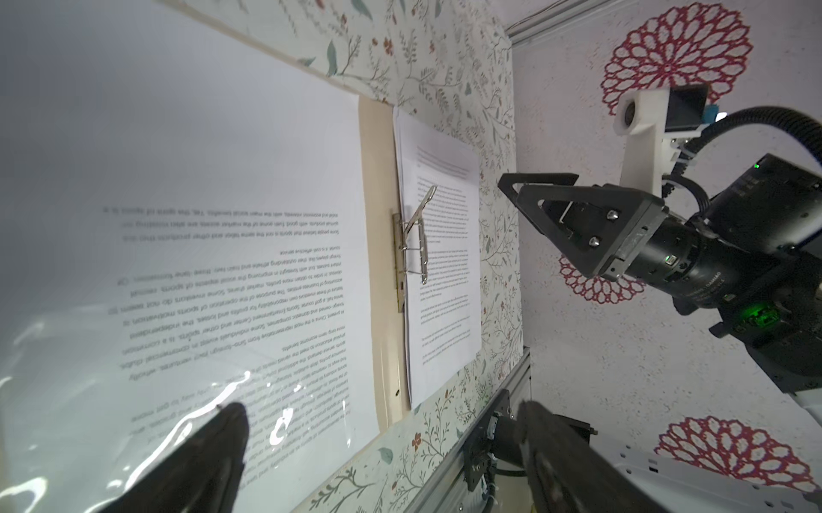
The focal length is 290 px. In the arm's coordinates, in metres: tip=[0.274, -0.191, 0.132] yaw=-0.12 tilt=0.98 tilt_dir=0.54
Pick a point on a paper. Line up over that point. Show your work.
Paper: pixel (438, 161)
Spot straight below the gripper: (225, 355)
Error right in the image ≈ 0.254 m
Error up in the image ≈ 0.187 m
Image right, in the arm's axes = (cos(yaw), sin(yaw)) = (cos(-0.12), sin(-0.12)) = (0.993, -0.120)
Image up, in the arm's axes = (-sin(yaw), cos(yaw)) = (0.120, 0.993)
Move = error right × image right + error up × image up = 0.254 × (0.993, -0.120) + 0.187 × (0.120, 0.993) = (0.275, 0.155) m
Goal = tip + move = (0.274, -0.191) + (0.275, 0.155) = (0.549, -0.036) m
Distance to move = √(0.275² + 0.155²) = 0.316 m
Already lined up (within 0.02 m)? 0.316 ≥ 0.02, so no
